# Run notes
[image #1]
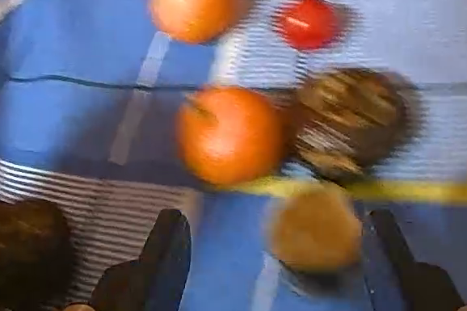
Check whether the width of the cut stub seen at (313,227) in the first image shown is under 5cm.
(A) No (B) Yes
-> (B)
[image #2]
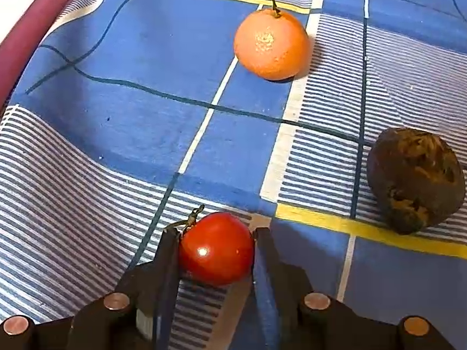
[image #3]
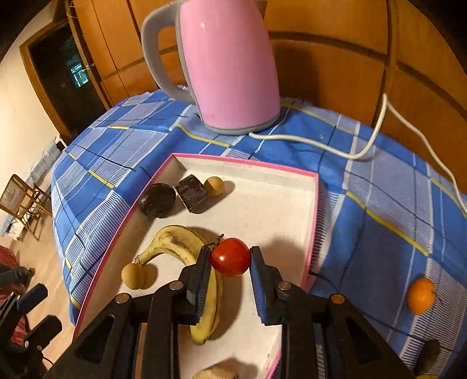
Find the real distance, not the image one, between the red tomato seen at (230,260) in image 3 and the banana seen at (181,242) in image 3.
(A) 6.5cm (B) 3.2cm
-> (A)
